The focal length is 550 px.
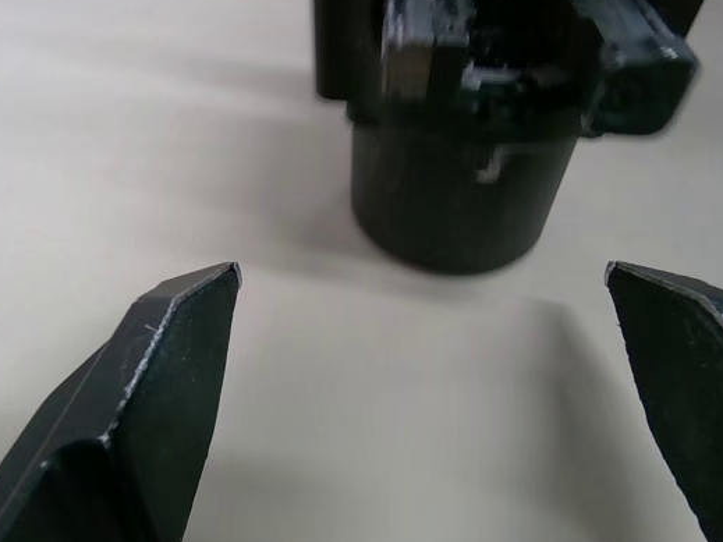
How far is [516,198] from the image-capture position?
106mm

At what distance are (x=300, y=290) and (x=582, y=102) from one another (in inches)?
2.70

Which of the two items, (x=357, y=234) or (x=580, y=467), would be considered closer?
(x=580, y=467)

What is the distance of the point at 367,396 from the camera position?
10.3cm

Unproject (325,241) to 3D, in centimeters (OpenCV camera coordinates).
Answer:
(-0.8, -0.7, 12.8)

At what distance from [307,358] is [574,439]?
2.04 inches

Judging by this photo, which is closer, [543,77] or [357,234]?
[543,77]

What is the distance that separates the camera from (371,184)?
0.12m

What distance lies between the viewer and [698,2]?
7.4 centimetres

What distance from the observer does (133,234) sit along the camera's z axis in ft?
0.42

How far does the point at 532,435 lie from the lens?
99 millimetres

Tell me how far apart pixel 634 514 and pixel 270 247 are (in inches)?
3.47

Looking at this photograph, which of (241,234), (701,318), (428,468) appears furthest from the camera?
(241,234)

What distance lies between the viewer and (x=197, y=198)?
5.33 inches

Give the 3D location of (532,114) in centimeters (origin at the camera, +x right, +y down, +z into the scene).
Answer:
(2.5, -2.3, 7.9)

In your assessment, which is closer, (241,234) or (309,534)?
(309,534)

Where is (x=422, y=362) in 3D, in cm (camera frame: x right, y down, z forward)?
(1.2, 1.8, 10.8)

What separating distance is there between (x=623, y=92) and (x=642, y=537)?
2.70 inches

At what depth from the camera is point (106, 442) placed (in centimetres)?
5.8

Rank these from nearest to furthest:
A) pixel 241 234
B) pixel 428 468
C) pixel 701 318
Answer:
1. pixel 701 318
2. pixel 428 468
3. pixel 241 234

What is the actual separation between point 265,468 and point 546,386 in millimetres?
55

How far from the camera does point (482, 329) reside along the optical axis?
0.374ft

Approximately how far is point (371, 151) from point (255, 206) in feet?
0.12
